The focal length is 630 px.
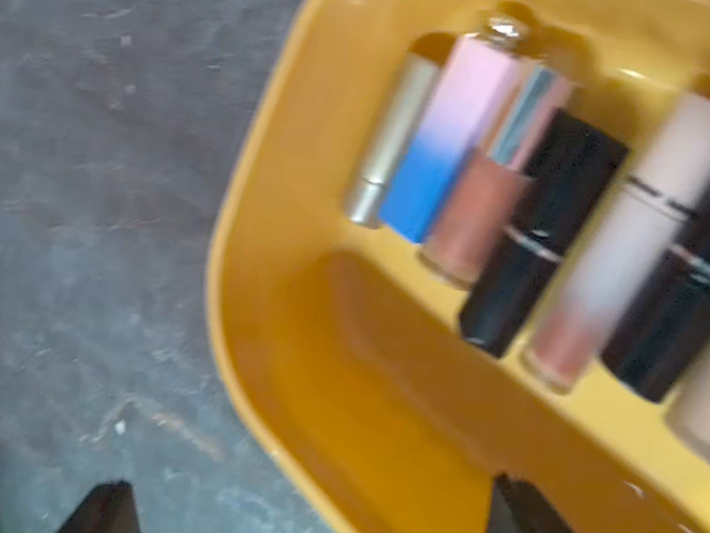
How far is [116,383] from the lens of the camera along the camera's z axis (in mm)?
371

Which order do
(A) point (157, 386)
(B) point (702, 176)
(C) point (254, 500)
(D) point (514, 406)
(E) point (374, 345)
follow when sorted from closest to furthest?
1. (B) point (702, 176)
2. (D) point (514, 406)
3. (E) point (374, 345)
4. (C) point (254, 500)
5. (A) point (157, 386)

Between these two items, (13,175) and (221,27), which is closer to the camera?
(221,27)

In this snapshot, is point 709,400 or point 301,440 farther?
point 301,440

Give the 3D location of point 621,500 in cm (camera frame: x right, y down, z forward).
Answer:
(8.1, 6.5, 21.5)

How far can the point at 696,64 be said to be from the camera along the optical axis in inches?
6.99

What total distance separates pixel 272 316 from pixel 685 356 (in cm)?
13.8

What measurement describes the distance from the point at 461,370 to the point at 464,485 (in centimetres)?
3.6

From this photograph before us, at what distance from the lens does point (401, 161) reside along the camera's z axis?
0.768 ft

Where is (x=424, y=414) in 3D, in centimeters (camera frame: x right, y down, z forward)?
(2.5, 4.9, 24.9)

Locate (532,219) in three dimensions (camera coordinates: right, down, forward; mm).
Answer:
(55, -15, 204)

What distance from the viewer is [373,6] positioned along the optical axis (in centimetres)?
20.8

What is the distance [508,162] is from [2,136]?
40.4cm

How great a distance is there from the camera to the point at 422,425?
246 mm

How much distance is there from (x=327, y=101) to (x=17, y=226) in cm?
31.6

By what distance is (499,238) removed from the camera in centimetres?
21.2

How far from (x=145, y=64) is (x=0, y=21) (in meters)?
0.19

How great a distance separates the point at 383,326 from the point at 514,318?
0.207 feet

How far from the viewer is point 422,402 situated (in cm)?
25.1

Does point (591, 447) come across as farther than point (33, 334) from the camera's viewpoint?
No

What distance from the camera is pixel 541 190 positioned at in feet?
0.66

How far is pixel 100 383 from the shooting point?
0.38 meters

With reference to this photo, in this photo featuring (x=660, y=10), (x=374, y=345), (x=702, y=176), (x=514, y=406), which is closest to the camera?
(x=660, y=10)
